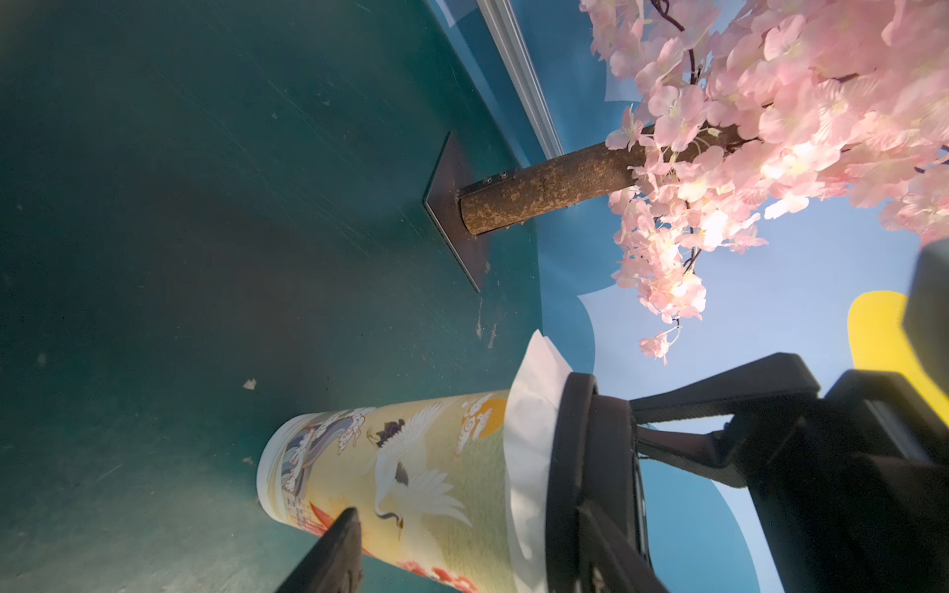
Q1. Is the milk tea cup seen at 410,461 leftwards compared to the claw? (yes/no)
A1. yes

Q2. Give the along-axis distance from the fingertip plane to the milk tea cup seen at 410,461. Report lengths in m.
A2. about 0.03 metres

